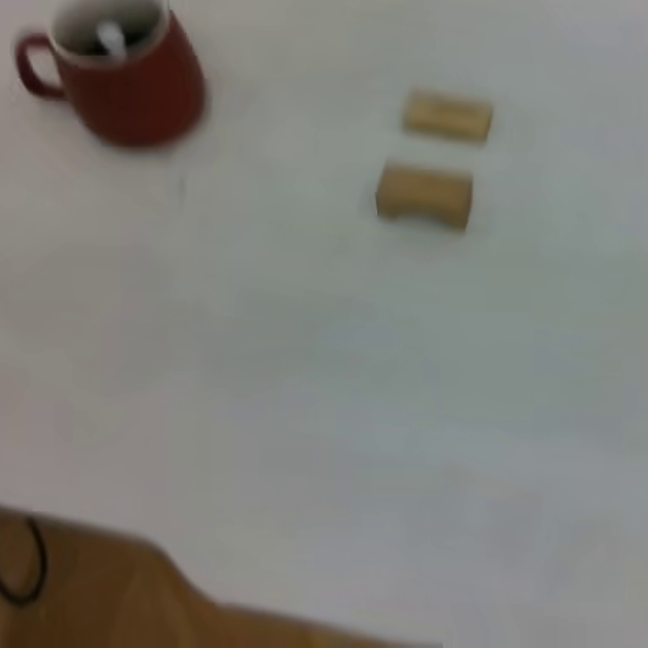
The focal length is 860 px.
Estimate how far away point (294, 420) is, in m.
0.52
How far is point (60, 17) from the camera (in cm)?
58.9
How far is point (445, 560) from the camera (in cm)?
48.2
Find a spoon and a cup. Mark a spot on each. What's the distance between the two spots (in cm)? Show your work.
Spoon: at (111, 36), depth ≈ 59.8 cm
Cup: at (123, 90), depth ≈ 57.7 cm
Offset across the image ≈ 4.5 cm
Depth offset = 59.8 - 57.7 = 2.1 cm
Distance = √(offset across the image² + depth offset²) = √(4.5² + 2.1²) = 5.0 cm
